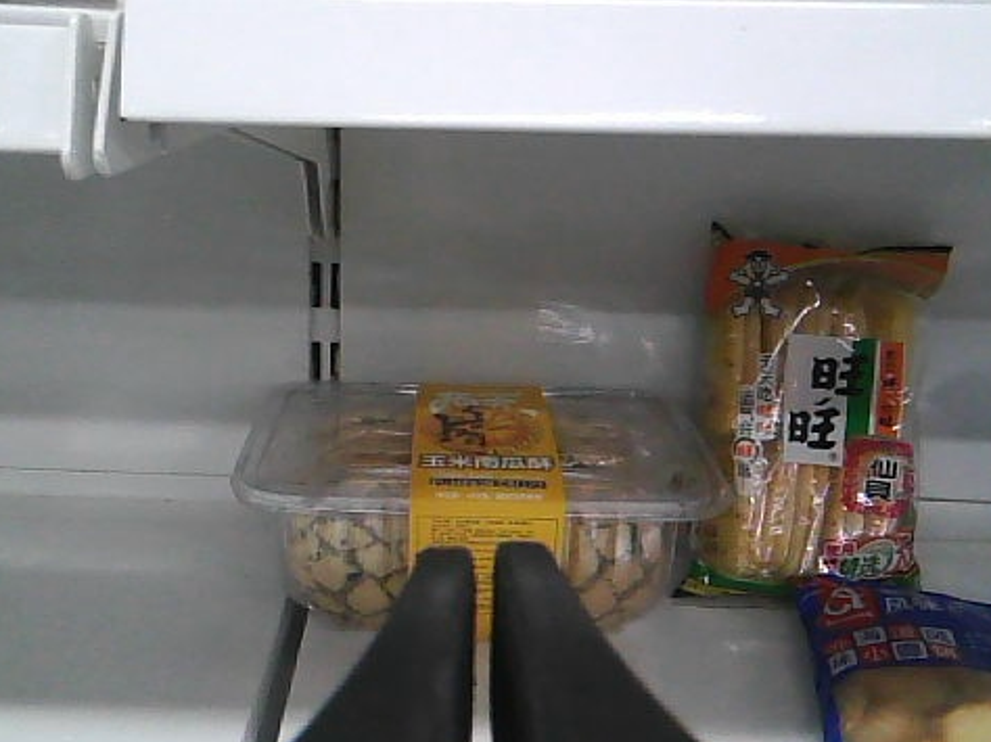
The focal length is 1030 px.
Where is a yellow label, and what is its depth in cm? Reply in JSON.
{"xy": [486, 494], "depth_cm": 47.5}
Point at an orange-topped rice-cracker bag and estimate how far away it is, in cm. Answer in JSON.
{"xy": [824, 421], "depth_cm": 55.5}
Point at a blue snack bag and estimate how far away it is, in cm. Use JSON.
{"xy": [960, 720], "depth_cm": 41.9}
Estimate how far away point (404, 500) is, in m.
0.479
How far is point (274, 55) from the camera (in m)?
0.217
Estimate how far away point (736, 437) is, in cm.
55.6
